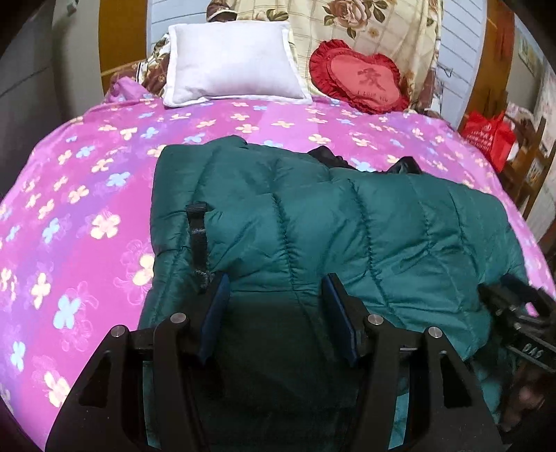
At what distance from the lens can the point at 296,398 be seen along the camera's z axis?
0.07 meters

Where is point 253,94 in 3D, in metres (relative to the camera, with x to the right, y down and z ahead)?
(-0.058, -0.358, 0.495)

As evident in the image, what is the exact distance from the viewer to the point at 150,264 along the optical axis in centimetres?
15.5

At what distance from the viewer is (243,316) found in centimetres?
10.2

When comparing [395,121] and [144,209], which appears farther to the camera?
[395,121]

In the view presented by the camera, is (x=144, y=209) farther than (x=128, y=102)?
No

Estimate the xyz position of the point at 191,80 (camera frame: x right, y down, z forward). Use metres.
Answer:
(-0.214, -0.379, 0.425)

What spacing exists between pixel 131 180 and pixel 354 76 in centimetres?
81.8

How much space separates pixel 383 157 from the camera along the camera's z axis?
0.33 meters

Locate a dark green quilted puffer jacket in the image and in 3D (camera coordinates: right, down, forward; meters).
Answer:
(313, 223), at (0.021, -0.003, 0.114)

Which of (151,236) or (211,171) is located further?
(211,171)

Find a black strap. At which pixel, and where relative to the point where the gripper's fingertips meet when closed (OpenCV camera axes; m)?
(197,240), offset (-0.042, -0.028, -0.019)

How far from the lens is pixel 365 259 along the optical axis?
117 mm

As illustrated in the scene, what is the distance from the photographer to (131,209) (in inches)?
7.54

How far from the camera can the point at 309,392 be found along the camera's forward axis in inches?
2.95

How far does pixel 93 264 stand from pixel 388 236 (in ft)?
0.78

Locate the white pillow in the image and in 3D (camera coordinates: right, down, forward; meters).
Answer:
[233, 66], at (-0.110, -0.428, 0.443)

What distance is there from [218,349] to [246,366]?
16mm

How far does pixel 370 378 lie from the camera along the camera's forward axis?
45 mm

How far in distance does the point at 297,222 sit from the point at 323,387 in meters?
0.09
